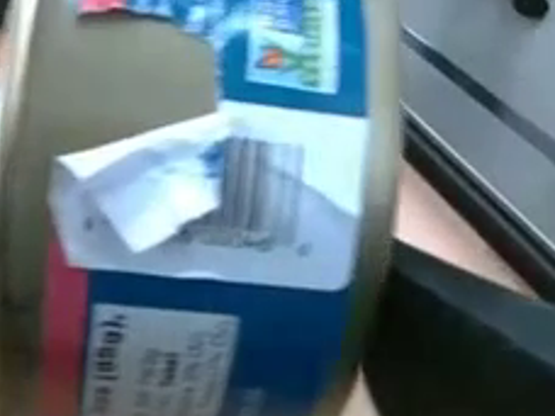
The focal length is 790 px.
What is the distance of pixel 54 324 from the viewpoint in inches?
3.42

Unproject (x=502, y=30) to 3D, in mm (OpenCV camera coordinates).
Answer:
(708, -581, 2711)

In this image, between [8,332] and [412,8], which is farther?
[412,8]

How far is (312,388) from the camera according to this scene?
97mm

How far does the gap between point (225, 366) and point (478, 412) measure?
0.086 ft

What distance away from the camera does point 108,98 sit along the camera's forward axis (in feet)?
0.270

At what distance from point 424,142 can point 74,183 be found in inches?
22.03

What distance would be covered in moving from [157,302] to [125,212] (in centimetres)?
1.1

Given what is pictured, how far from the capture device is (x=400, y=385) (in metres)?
0.099

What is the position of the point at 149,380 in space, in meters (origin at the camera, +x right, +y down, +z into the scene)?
(-0.015, 0.020, 0.093)

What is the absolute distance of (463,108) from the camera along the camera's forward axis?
7.635 ft

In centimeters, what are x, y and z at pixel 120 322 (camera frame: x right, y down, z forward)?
(-1.7, 1.3, 8.7)

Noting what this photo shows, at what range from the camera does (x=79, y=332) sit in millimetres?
87

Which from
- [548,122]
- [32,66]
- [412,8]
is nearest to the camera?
[32,66]

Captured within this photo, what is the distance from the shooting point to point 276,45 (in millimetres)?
89

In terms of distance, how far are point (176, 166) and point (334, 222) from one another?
18 millimetres

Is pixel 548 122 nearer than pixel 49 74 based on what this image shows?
No

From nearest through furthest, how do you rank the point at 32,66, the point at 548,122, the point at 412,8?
the point at 32,66
the point at 548,122
the point at 412,8

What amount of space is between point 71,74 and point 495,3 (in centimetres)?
295.3

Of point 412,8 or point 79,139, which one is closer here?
point 79,139

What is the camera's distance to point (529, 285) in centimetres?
55.6

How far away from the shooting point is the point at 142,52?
8.4 cm

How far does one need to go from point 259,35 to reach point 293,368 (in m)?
0.038
